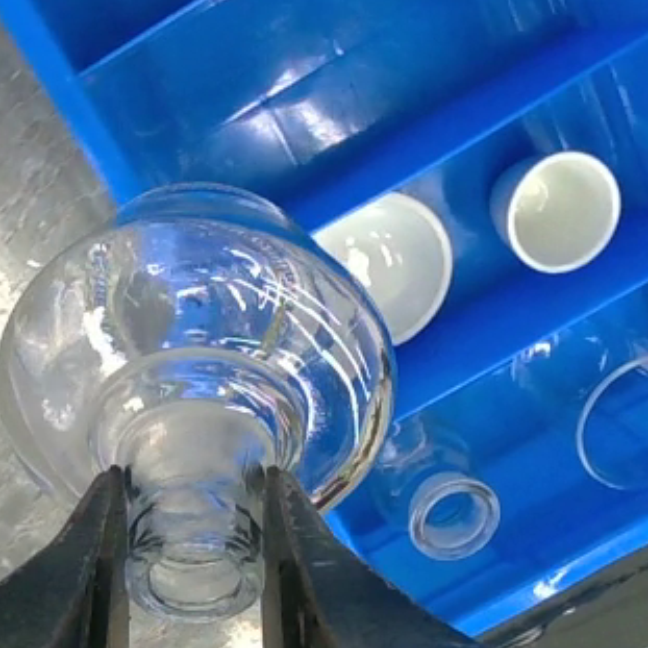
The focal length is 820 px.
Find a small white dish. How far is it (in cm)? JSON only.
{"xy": [555, 203], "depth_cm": 31.3}
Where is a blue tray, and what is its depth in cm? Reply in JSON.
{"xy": [321, 46], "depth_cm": 31.7}
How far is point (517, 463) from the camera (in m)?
0.39
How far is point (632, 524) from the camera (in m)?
0.32
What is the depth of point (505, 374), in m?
0.38
